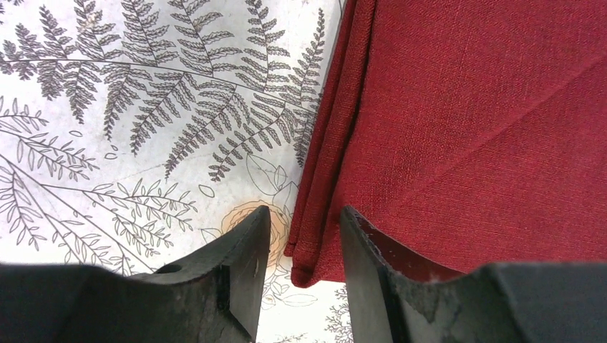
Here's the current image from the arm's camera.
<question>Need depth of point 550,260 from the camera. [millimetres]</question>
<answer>213</answer>
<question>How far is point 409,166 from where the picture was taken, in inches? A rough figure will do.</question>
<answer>7</answer>
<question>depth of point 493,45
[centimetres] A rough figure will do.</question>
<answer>17</answer>
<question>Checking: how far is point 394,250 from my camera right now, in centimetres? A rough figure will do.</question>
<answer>9</answer>
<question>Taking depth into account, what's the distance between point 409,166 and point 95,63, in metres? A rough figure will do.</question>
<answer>0.16</answer>
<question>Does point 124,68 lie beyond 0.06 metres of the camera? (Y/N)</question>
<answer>Y</answer>
